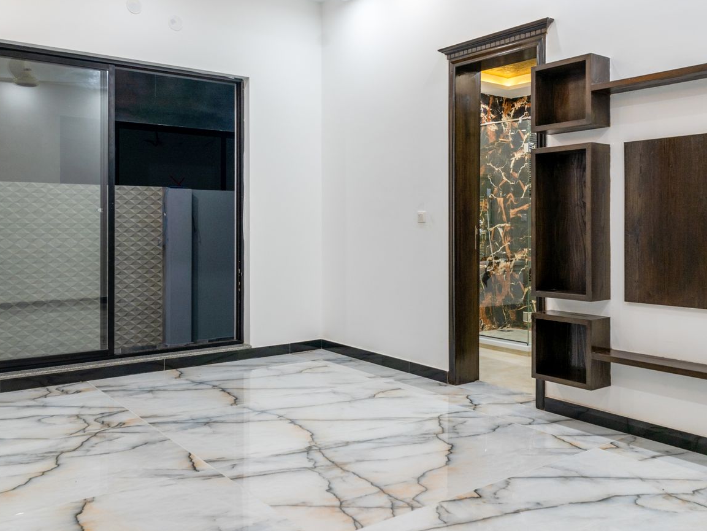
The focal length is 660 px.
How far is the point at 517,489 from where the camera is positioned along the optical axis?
276 cm

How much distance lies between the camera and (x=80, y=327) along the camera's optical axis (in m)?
4.55

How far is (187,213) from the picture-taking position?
5050 mm

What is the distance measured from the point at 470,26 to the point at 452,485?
2962 millimetres

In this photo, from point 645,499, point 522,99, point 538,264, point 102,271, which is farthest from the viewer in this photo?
point 522,99

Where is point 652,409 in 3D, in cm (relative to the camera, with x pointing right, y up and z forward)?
(151, -72, 344)

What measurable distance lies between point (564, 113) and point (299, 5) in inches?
107

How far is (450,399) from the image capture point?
4.17 m

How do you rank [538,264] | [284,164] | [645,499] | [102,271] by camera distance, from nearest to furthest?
[645,499], [538,264], [102,271], [284,164]

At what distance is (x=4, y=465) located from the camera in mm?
2909

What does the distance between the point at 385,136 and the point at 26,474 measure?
11.0 feet

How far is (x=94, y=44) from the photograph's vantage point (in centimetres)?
443

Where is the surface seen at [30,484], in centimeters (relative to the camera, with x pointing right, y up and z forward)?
(-134, -90, 271)

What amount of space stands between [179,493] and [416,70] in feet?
11.0

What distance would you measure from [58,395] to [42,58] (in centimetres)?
224

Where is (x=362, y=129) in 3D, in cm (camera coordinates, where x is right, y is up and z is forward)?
(7, 109, 522)

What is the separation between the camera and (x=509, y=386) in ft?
15.0

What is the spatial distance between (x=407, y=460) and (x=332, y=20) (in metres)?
3.84

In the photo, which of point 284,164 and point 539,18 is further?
point 284,164

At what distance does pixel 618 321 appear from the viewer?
3572 mm

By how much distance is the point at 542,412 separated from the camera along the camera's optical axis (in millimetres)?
3925

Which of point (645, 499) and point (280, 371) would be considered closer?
point (645, 499)

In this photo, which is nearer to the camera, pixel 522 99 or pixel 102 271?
pixel 102 271
